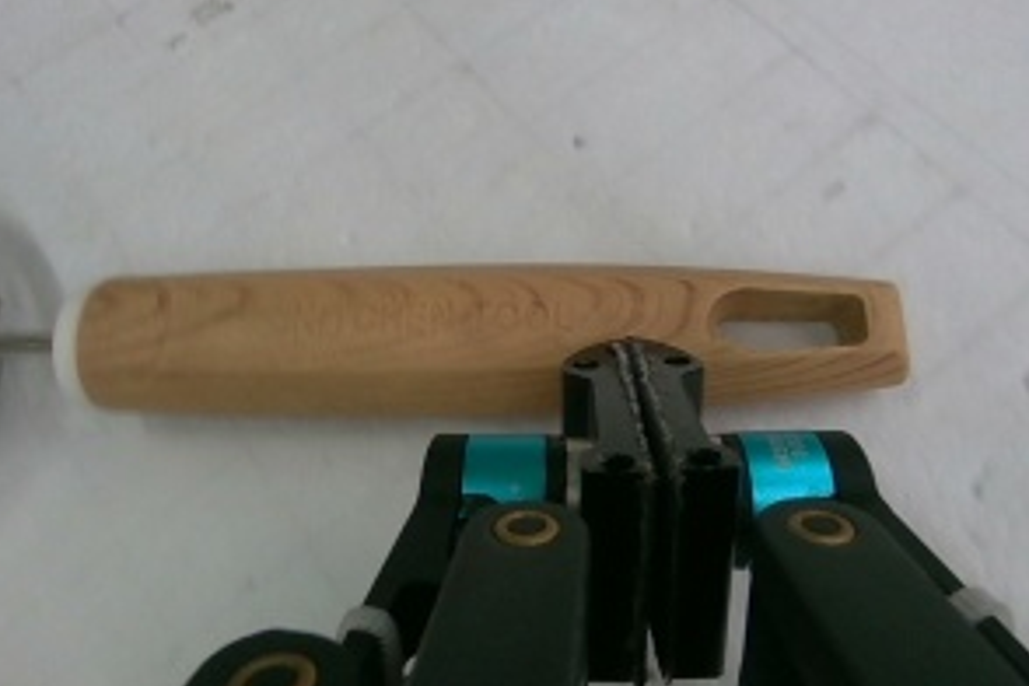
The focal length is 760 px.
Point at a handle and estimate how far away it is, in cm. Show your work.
Pixel: (407, 341)
Endpoints: (61, 341), (904, 341)
Size in the image = 904 - 61 = 843 px
True size ≈ 12.2 cm
Depth = focal length · true size / size in the image = 760 · 12.2 / 843 = 11.0 cm
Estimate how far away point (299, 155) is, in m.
0.138
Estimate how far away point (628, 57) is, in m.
0.139
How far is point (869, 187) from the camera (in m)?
0.124
